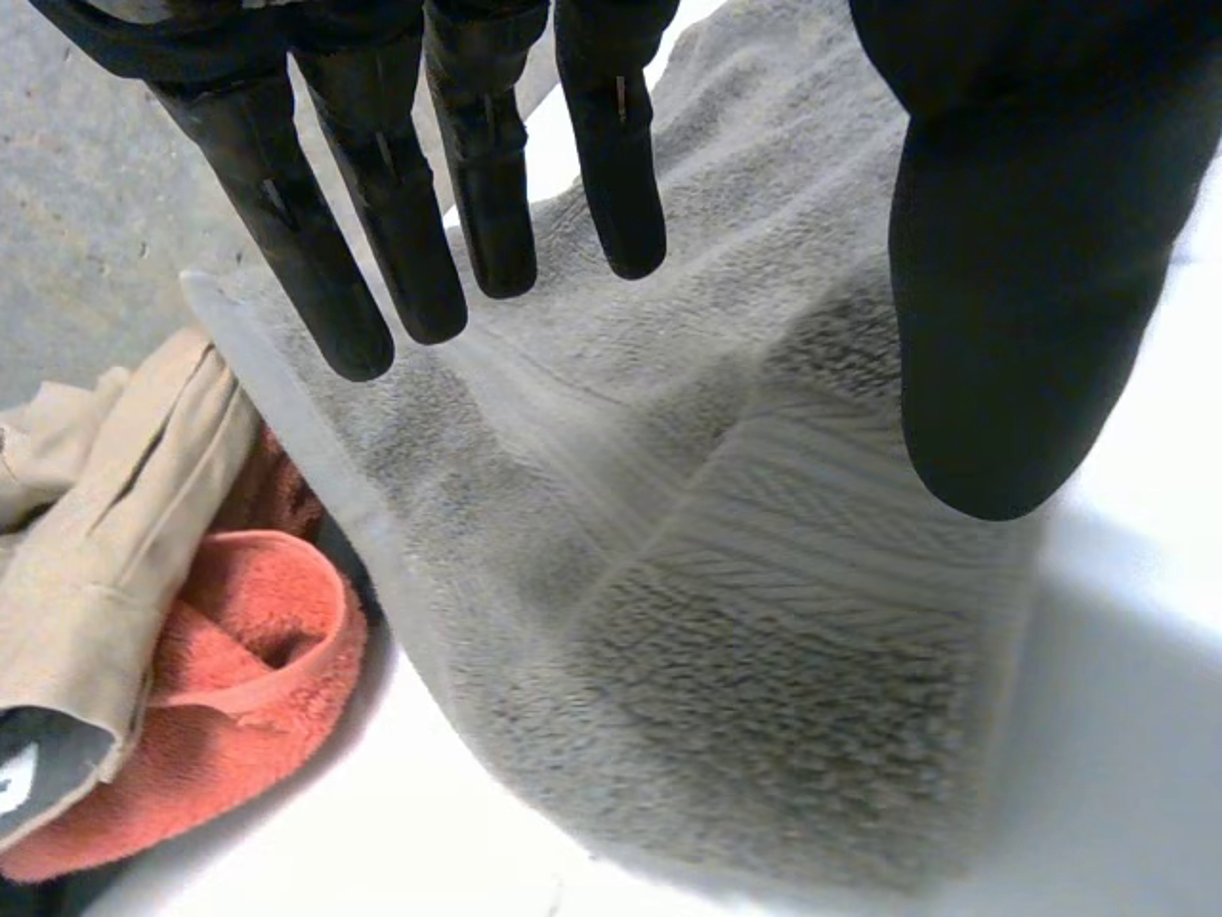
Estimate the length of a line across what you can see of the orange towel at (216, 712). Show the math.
Physical span ≈ 10.7 cm
Edges: (125, 856), (319, 554)
Span in the image = √((319 - 125)² + (856 - 554)²) = 359 px
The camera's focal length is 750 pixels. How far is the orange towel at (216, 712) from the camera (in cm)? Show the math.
Distance from the camera = focal length × physical span / span in the image = 750 × 10.7 / 359 = 22.4 cm
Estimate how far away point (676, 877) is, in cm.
13.8
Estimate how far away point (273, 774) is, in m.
0.22
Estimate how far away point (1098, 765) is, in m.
0.11
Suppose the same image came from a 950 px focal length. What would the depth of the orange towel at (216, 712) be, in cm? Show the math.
Distance from the camera = focal length × physical span / span in the image = 950 × 10.7 / 359 = 28.3 cm
